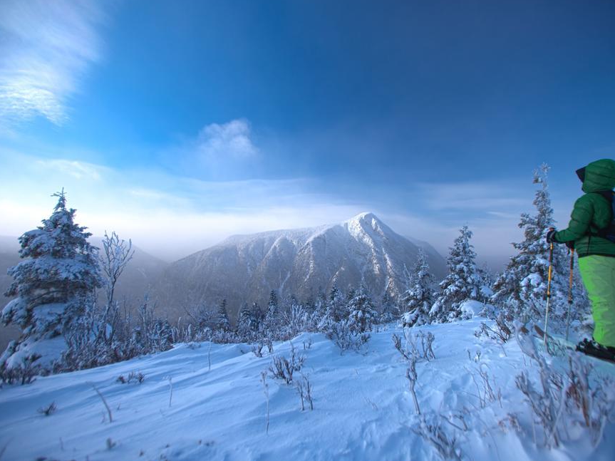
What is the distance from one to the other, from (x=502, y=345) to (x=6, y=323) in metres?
18.9

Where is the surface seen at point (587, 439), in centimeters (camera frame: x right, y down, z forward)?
(161, 120, 132)

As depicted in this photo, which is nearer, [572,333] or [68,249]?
[572,333]

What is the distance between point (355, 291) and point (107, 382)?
26415 millimetres

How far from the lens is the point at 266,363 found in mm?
3903

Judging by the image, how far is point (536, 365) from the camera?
2563 millimetres

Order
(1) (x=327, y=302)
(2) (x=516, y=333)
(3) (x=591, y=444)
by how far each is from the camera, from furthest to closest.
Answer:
(1) (x=327, y=302) → (2) (x=516, y=333) → (3) (x=591, y=444)

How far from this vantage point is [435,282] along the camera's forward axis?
2064 centimetres

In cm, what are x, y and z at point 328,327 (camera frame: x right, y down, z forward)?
(56, 235, 608)

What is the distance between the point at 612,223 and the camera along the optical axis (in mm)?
2803

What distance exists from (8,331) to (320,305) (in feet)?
373

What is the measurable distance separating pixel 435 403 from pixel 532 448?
891 millimetres

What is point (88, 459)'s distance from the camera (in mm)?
1730

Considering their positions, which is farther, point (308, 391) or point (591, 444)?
point (308, 391)

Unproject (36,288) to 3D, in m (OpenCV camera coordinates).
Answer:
(-11.88, 2.66, 12.38)

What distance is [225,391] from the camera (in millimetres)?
2915

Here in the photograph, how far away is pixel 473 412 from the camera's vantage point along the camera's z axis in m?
1.97

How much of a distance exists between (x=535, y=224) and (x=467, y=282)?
526 centimetres

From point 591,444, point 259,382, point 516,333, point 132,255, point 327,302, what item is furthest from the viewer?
point 327,302

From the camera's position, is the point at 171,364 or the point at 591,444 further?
the point at 171,364

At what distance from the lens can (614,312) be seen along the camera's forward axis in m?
2.71

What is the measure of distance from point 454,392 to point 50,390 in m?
4.59

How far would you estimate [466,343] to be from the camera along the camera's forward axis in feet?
13.2
